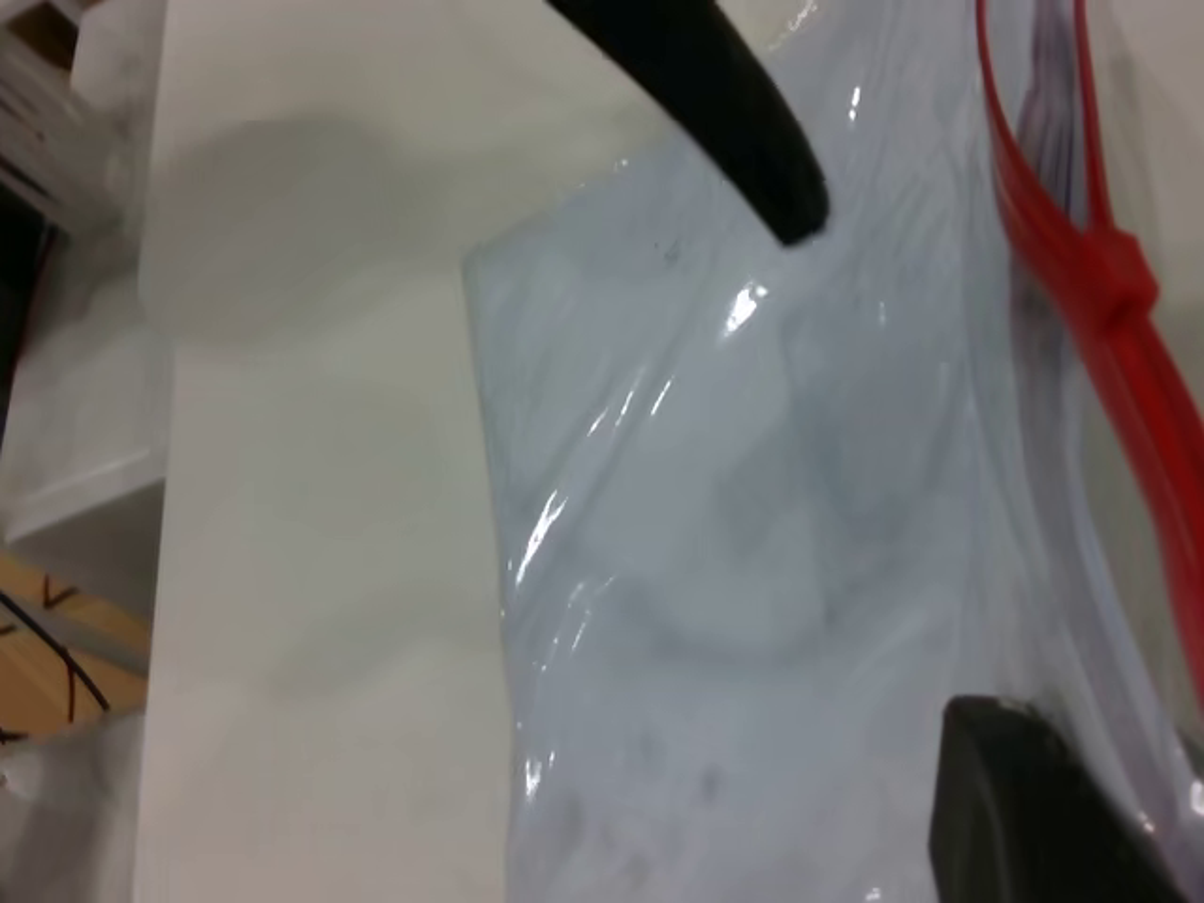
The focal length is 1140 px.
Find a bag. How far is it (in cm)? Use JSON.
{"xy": [783, 535], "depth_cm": 31.4}
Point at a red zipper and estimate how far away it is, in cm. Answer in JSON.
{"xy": [1093, 271], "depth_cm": 30.6}
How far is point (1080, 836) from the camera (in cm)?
10.0
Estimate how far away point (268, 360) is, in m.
0.443
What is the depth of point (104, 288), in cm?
111.3
